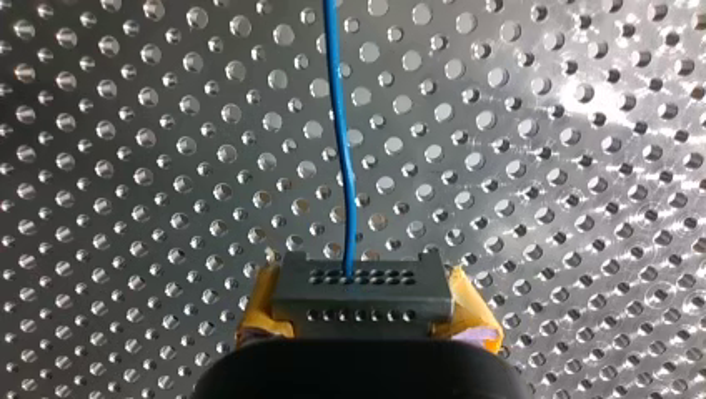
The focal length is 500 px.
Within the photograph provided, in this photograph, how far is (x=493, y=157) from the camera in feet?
0.795

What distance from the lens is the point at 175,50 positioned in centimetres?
23.4

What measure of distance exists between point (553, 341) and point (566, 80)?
0.448ft

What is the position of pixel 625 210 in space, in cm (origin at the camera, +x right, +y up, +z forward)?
(13.3, 0.2, 24.8)

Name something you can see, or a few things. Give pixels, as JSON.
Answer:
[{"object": "grey connector", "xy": [362, 288]}, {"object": "blue cable", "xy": [345, 140]}]

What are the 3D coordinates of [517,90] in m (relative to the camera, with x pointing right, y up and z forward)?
(0.075, 0.057, 0.233)

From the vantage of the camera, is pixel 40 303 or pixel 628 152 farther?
pixel 40 303

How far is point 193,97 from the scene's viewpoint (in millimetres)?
240

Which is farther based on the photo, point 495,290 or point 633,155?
point 495,290

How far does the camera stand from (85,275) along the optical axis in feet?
0.891

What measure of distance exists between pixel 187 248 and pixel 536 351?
7.70 inches

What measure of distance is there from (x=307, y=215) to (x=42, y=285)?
0.153 meters

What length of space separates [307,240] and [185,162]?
2.84 inches

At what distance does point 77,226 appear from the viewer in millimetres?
263

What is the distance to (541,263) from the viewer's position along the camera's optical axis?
0.846 feet

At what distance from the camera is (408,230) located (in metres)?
0.257

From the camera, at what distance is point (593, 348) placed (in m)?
0.272
